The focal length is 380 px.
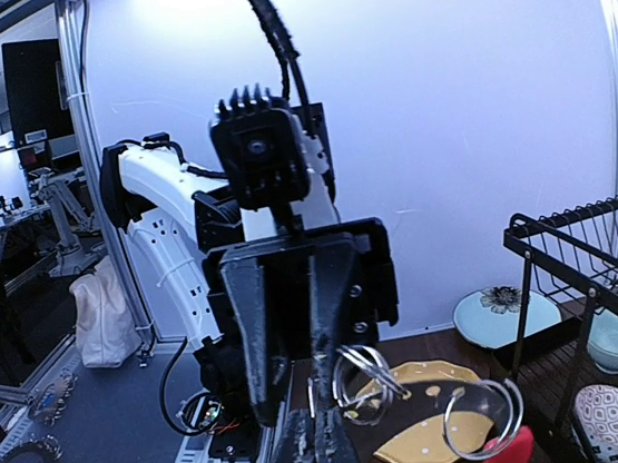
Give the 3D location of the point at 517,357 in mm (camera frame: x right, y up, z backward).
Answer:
(249, -152, -389)

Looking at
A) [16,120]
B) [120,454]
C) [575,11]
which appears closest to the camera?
[120,454]

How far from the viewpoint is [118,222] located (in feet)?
1.523

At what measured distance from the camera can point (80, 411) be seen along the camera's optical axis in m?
0.541

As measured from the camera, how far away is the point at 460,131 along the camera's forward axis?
1.932 ft

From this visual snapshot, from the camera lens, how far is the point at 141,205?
0.465 meters

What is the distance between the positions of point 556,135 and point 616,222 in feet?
0.823

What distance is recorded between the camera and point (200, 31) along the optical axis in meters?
0.543

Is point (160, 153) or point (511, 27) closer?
point (160, 153)

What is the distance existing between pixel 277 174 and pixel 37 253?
4393mm

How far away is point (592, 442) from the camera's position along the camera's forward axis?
10.36 inches

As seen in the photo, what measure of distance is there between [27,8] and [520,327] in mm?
4181

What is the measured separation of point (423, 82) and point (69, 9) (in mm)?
646

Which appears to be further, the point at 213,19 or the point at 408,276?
the point at 408,276

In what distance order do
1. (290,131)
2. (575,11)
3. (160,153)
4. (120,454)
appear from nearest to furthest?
1. (290,131)
2. (160,153)
3. (120,454)
4. (575,11)

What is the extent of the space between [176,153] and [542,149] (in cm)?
60.9

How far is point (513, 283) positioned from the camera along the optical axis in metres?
0.676

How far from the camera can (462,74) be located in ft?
1.818

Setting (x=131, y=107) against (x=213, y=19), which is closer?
(x=213, y=19)

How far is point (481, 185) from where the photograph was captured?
61.7 cm

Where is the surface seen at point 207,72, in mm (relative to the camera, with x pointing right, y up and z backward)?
(-166, 259, -567)

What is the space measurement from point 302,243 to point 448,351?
19.40 inches

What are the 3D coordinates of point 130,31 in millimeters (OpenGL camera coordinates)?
(-310, 345, -542)
